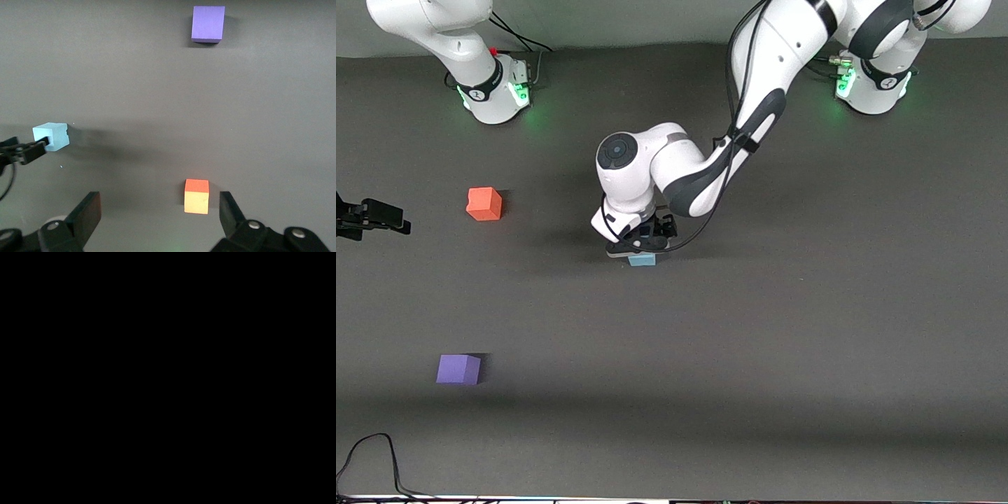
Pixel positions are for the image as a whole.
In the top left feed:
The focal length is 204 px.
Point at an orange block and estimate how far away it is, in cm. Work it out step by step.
Pixel: (197, 196)
Edges: (195, 213), (197, 179)
Size in pixels = √((197 - 195)² + (213 - 179)²) = 34 px
Physical size ≈ 8.5 cm
Depth = focal length · physical size / size in pixels = 204 · 8.5 / 34 = 51.0 cm
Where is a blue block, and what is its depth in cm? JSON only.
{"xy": [51, 136], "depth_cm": 52.5}
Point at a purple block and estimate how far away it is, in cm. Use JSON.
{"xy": [208, 23], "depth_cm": 40.0}
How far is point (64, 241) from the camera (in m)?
0.093
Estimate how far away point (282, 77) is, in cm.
46.0
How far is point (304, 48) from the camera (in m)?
0.438
